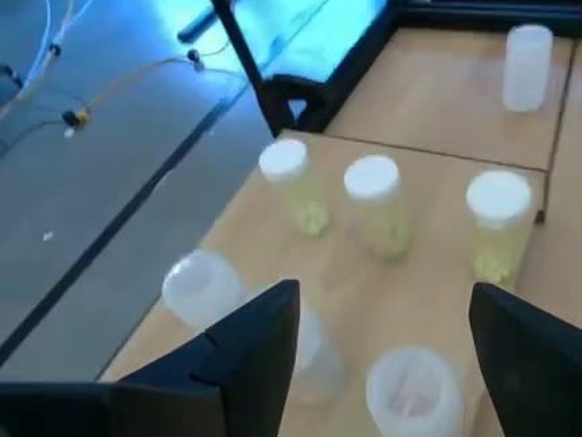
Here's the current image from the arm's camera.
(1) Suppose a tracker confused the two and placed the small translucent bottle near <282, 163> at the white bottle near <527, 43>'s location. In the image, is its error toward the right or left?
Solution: right
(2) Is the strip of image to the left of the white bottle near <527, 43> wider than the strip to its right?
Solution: yes
